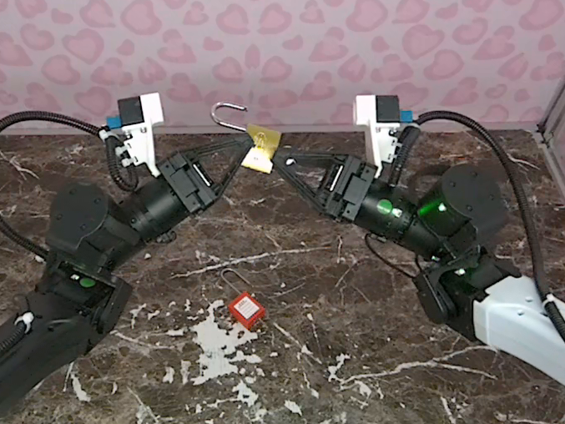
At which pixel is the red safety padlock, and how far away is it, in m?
(245, 309), 0.960 m
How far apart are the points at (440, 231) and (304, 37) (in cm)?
59.0
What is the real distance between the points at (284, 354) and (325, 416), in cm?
10.7
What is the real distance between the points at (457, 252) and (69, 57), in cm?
79.2
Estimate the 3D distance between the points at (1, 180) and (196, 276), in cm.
42.2
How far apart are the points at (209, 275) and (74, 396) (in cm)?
27.7
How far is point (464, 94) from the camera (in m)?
1.209
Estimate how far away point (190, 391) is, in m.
0.899
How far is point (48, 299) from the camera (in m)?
0.598
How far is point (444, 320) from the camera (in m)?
0.620
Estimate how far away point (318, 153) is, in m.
0.641
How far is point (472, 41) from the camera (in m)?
1.119
